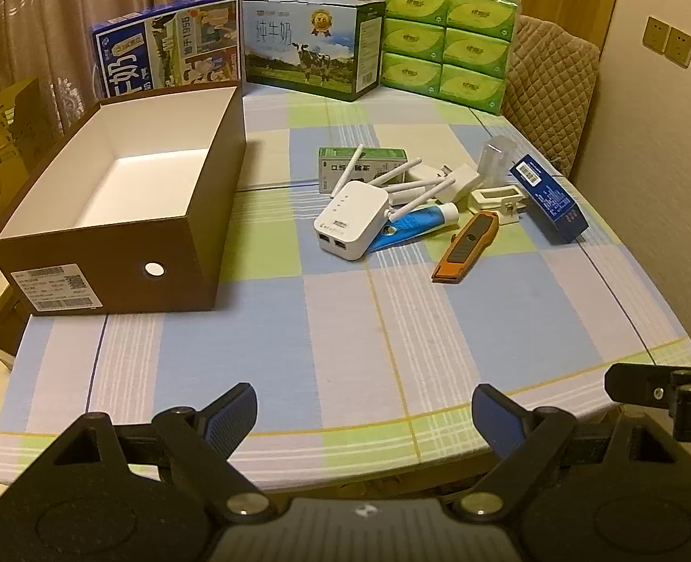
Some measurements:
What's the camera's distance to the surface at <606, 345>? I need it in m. approx. 0.363 meters
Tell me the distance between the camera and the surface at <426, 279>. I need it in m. approx. 0.423 meters
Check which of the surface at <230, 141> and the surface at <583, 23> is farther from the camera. the surface at <583, 23>
